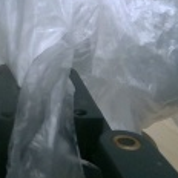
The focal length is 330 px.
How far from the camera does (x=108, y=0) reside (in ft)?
0.442

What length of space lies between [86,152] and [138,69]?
56mm

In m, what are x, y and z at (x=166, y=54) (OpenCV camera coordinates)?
(0.027, -0.013, 0.135)

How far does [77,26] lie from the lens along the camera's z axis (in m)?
0.121

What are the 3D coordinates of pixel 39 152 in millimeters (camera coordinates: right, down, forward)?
(-12, 15, 79)

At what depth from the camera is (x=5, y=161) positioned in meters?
0.077

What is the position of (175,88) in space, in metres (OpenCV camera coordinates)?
(0.031, -0.001, 0.141)

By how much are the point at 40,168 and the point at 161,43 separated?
3.03 inches

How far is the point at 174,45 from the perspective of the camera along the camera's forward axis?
5.40 inches

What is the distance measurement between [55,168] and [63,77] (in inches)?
1.01

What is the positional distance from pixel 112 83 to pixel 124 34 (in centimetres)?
1.9

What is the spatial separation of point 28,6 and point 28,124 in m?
0.049

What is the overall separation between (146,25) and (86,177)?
2.99 inches

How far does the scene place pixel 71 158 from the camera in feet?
0.258

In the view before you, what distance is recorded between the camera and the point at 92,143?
0.274 ft

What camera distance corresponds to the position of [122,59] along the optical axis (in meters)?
0.129

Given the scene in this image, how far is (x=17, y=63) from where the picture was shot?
0.326ft

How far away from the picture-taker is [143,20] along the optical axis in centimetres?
13.6
